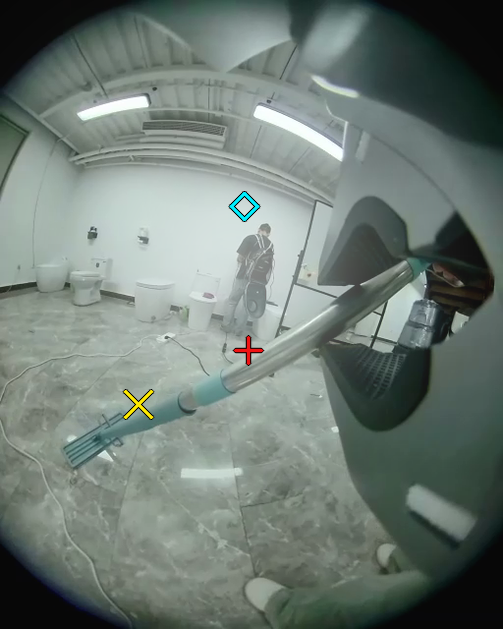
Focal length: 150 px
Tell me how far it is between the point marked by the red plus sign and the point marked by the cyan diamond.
2.33m
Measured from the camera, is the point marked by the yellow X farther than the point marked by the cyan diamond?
no
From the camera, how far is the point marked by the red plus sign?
1.66m
